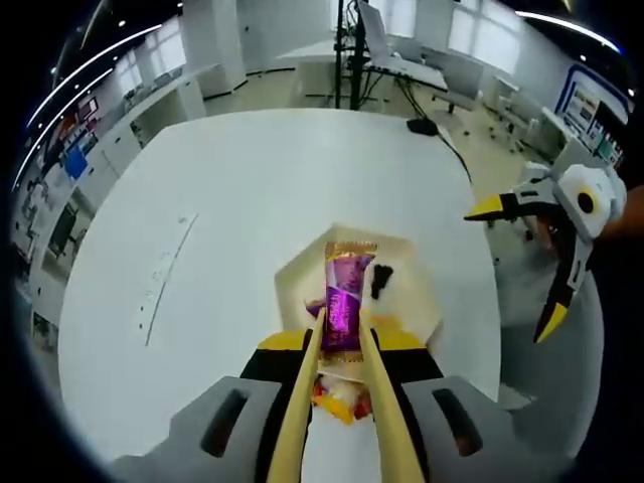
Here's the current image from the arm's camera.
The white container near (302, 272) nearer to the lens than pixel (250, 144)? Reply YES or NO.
YES

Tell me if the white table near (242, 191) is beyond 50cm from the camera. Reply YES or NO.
NO

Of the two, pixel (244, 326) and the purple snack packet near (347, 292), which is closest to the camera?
purple snack packet near (347, 292)

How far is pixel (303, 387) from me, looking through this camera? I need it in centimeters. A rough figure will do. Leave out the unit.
6

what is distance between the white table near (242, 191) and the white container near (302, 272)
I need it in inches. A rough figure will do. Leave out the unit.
9

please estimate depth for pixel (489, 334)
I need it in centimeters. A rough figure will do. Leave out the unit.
24

